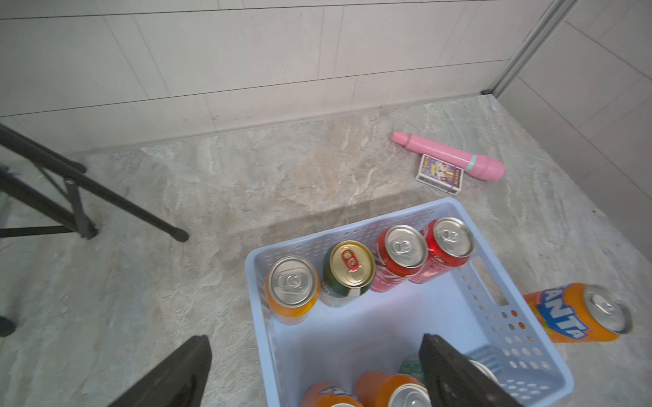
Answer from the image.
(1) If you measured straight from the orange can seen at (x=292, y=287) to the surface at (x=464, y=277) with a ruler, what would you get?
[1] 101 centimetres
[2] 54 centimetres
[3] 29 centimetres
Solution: 3
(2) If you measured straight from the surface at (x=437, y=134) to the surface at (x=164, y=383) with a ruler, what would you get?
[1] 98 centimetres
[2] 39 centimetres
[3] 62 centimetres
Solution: 3
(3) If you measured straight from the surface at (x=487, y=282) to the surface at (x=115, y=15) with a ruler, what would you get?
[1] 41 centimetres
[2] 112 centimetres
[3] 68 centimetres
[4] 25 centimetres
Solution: 3
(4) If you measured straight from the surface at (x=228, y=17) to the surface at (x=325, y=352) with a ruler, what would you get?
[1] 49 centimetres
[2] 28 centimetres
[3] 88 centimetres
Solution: 1
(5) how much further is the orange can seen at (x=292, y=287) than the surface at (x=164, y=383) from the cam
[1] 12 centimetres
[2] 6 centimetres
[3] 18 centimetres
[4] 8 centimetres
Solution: 3
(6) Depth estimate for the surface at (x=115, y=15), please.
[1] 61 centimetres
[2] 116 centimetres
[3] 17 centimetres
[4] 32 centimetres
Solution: 4
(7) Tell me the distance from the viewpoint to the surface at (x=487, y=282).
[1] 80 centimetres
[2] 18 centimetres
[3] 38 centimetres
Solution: 3
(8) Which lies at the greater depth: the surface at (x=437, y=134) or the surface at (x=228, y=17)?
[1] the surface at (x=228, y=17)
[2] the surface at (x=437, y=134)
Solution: 2
